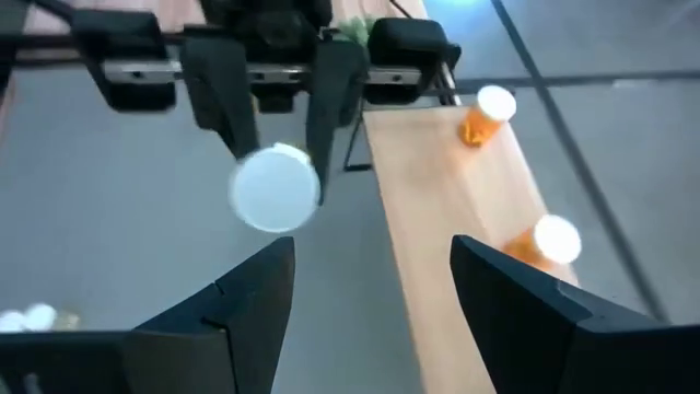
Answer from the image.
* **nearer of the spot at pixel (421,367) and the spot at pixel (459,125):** the spot at pixel (421,367)
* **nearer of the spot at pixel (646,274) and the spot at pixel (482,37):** the spot at pixel (646,274)
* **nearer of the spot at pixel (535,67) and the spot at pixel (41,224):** the spot at pixel (41,224)
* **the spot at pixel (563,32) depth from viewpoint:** 2.2 m
